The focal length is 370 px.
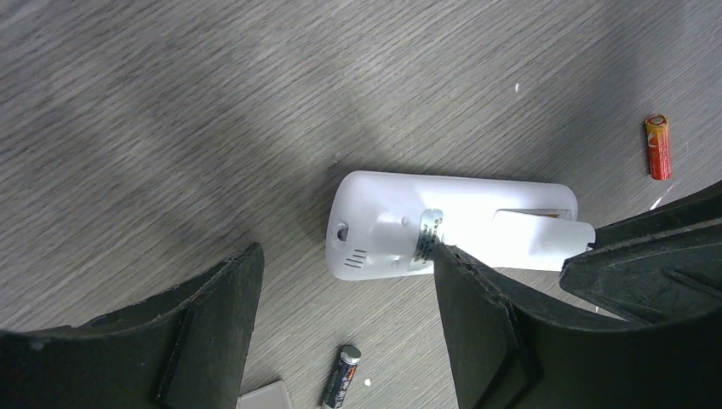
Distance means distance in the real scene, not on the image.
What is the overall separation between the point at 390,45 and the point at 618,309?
0.142m

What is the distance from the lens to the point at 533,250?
17.6cm

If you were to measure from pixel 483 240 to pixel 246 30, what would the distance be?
0.421 feet

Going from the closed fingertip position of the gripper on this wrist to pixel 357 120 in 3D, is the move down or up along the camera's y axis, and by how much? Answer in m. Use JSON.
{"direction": "up", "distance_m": 0.053}

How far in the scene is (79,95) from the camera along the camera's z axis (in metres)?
0.112

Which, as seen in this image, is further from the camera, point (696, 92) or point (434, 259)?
point (696, 92)

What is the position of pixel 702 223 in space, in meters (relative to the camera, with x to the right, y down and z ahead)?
(0.132, 0.007, 0.141)

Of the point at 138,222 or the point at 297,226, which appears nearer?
the point at 138,222

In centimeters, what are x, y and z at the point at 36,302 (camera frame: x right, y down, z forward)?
(-11.4, 3.4, 12.8)

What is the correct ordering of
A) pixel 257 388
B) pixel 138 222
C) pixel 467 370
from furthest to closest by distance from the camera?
pixel 257 388 → pixel 138 222 → pixel 467 370

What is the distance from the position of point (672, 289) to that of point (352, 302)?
0.132 metres

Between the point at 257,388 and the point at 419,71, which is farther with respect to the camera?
the point at 257,388

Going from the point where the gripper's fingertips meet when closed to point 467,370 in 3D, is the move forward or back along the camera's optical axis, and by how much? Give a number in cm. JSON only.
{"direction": "back", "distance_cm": 4.0}

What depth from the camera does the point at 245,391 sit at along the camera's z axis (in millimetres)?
176

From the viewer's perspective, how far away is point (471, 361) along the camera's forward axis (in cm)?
10.5

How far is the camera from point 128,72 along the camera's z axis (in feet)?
0.376

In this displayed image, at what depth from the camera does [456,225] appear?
0.160 m

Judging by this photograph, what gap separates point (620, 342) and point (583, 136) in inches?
7.32

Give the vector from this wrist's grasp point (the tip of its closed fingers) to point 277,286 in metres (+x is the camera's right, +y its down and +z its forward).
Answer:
(-0.034, 0.018, 0.014)

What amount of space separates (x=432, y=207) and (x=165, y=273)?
0.109 m

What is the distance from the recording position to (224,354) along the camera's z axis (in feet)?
0.329

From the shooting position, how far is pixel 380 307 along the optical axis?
0.624 ft

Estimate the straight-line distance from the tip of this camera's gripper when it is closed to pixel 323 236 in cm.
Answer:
1.9

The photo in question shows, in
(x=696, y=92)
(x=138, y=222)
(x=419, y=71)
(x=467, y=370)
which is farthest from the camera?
(x=696, y=92)

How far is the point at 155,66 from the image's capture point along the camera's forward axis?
11.7 centimetres

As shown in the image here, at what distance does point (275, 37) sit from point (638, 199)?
0.251m

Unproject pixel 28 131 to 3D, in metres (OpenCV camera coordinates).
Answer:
(-0.101, -0.022, 0.110)
